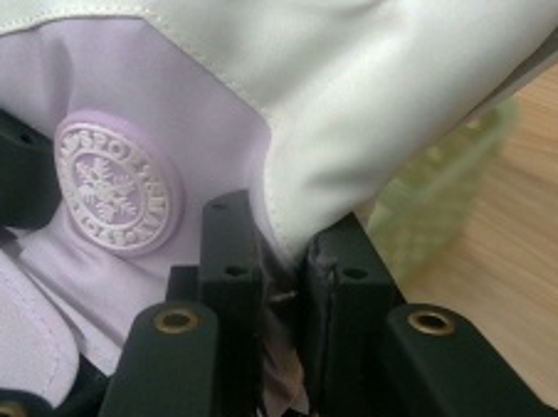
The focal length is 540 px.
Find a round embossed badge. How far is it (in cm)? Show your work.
Pixel: (119, 183)
Edges: (56, 128), (166, 238)
Span in pixels = sqrt((166 - 56)**2 + (238 - 128)**2) = 156 px
Actual span ~ 2.9 cm
Distance = focal length * actual span / span in pixels = 540 * 2.9 / 156 = 10.0 cm
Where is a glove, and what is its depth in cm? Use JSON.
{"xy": [228, 55], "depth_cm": 8.9}
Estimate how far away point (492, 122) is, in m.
0.229
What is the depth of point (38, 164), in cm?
10.7
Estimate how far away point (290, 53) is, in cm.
8.7
